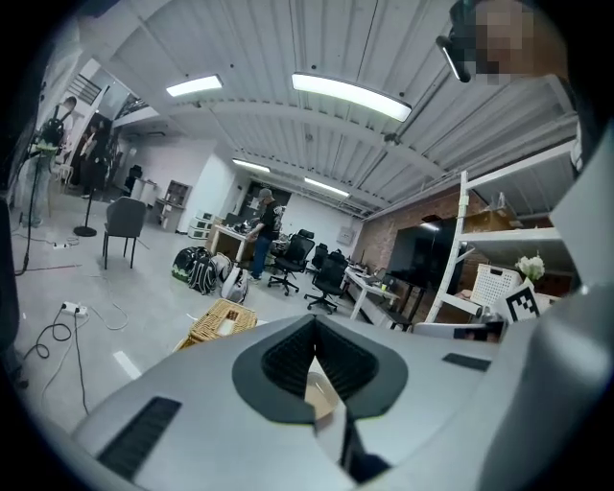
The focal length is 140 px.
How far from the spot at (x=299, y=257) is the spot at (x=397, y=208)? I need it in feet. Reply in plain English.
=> Roughly 8.1ft in a straight line.
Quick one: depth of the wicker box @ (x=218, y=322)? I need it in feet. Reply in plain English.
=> That's 0.9ft.
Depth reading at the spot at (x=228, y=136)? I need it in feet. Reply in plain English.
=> Its depth is about 8.6ft.
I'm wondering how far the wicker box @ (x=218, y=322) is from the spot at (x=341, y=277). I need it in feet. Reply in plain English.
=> 8.4ft
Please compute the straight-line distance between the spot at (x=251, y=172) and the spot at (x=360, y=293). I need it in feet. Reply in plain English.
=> Roughly 16.3ft.
